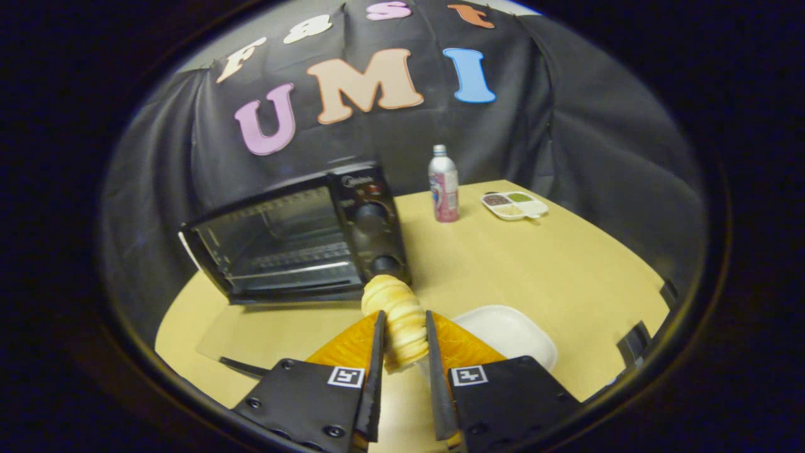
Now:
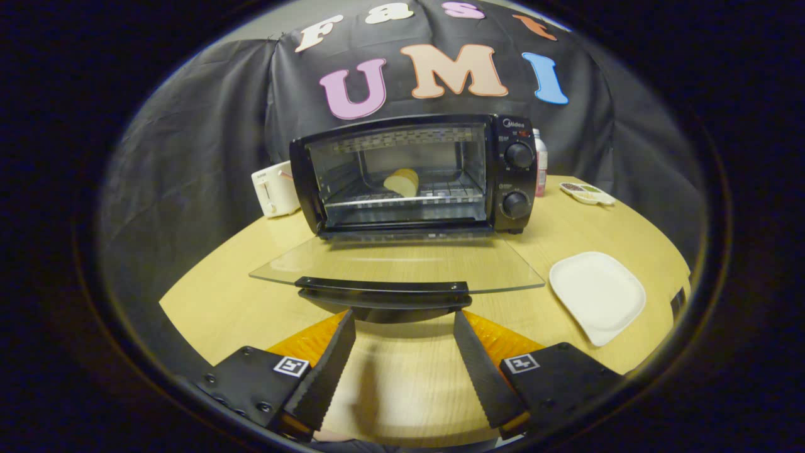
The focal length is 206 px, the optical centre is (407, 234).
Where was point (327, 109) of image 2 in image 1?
[243, 146]
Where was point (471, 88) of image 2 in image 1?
[382, 102]
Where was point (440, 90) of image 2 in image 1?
[347, 111]
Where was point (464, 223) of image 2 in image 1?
[340, 287]
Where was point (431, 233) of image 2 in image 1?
[312, 299]
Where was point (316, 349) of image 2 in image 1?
on the gripper
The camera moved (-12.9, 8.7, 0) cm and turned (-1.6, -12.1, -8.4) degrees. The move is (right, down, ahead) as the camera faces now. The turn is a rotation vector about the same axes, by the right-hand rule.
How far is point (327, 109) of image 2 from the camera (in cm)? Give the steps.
In image 1: (243, 146)
Lens distortion: too large to triangulate
Depth ≈ 64.9 cm
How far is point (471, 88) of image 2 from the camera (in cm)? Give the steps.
In image 1: (382, 102)
Lens distortion: too large to triangulate
Depth ≈ 51.0 cm
